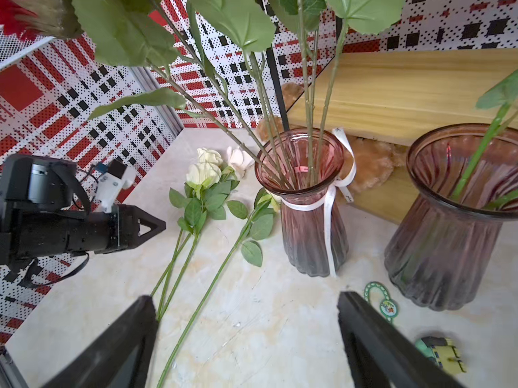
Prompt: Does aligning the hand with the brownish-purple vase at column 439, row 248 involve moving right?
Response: Yes.

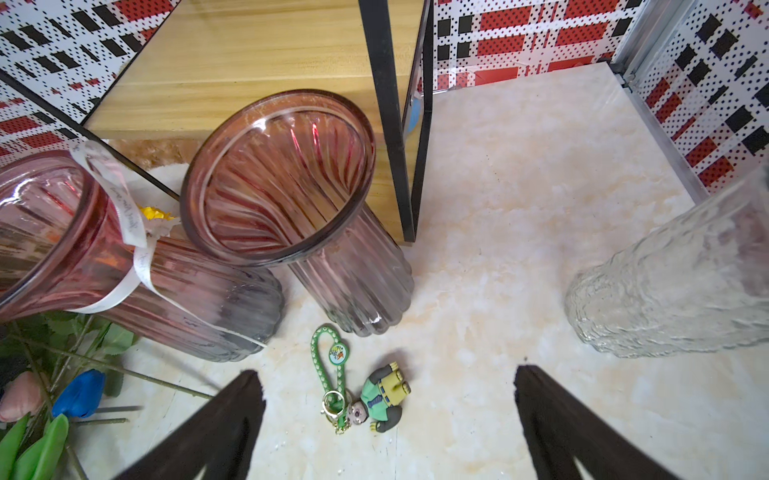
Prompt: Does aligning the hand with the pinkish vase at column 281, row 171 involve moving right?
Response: No.

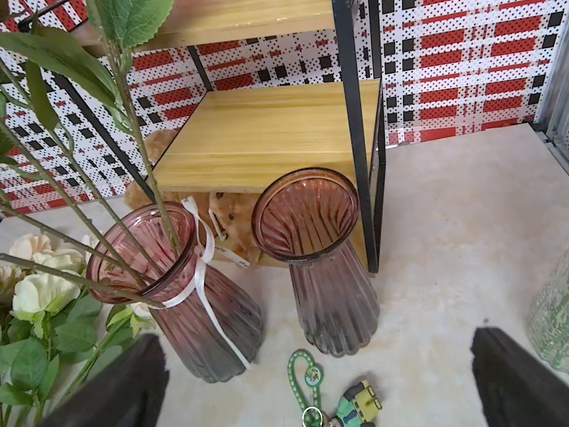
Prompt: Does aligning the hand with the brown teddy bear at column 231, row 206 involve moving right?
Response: No.

